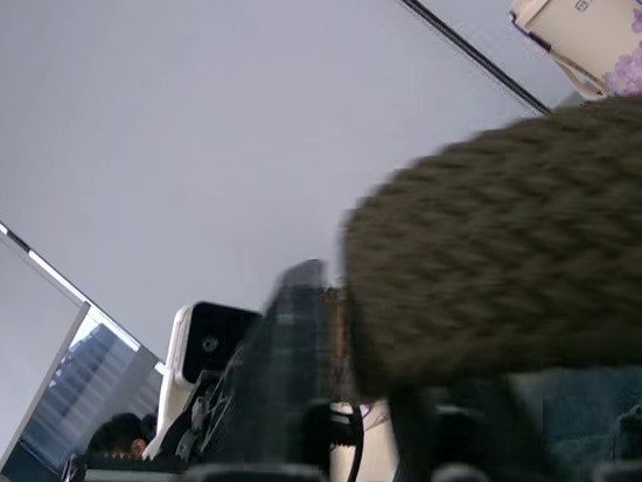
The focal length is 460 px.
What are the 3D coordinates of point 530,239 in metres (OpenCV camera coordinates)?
(0.030, 0.000, 0.065)

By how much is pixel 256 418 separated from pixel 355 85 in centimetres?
91.9

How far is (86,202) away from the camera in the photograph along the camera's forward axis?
1.365 meters

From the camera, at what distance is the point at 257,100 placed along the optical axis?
40.68 inches

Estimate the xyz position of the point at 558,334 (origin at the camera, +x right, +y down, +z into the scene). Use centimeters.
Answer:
(3.4, 1.3, 6.6)

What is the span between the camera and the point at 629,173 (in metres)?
0.061

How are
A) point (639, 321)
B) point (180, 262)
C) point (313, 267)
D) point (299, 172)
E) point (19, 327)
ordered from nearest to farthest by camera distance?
point (639, 321)
point (313, 267)
point (299, 172)
point (180, 262)
point (19, 327)

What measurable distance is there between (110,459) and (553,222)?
18.5cm

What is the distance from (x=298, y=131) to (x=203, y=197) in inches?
13.66

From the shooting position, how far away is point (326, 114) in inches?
38.45

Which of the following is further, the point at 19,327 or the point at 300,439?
the point at 19,327

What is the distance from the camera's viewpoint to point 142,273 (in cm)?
142.0

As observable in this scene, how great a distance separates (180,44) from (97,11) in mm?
241

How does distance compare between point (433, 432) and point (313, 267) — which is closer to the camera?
point (433, 432)

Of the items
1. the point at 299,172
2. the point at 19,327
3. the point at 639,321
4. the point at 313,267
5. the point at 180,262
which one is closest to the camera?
the point at 639,321

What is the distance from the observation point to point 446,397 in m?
0.070

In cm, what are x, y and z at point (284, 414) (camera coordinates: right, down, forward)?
(-0.5, 2.5, 6.7)

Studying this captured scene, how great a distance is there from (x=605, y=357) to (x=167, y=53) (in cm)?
117.2

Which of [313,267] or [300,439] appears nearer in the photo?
[300,439]

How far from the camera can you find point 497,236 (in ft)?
0.221

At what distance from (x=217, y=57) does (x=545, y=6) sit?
0.779 meters

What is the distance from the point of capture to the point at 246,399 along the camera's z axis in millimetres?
71

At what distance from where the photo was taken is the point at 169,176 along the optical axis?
1220 mm
